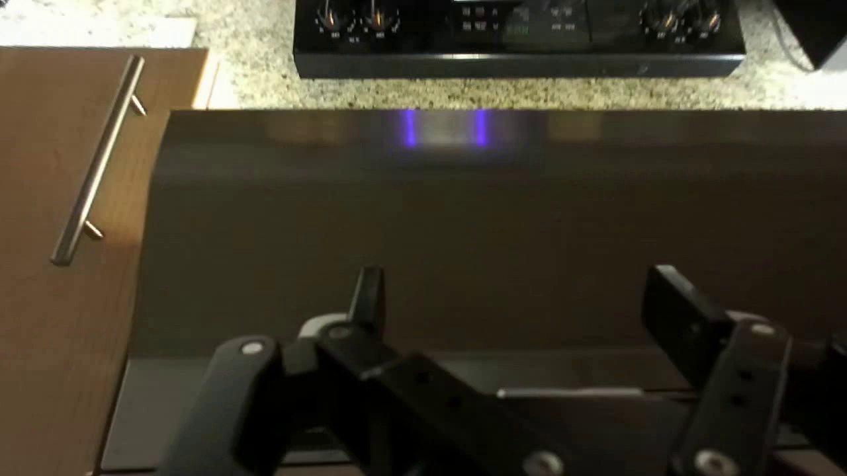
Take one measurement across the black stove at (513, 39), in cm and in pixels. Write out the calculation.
True span ≈ 72.5 cm
Opposite edges: (294, 39), (742, 39)
Apparent span = 742 − 294 = 448 px
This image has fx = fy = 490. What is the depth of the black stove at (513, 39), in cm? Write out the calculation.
Distance = focal length × true span ÷ apparent span = 490 × 72.5 ÷ 448 = 79.3 cm
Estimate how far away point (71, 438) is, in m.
0.308
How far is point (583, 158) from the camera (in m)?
0.268
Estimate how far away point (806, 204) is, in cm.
28.2
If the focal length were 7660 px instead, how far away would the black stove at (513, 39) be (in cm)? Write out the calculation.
Distance = focal length × true span ÷ apparent span = 7660 × 72.5 ÷ 448 = 1239.6 cm
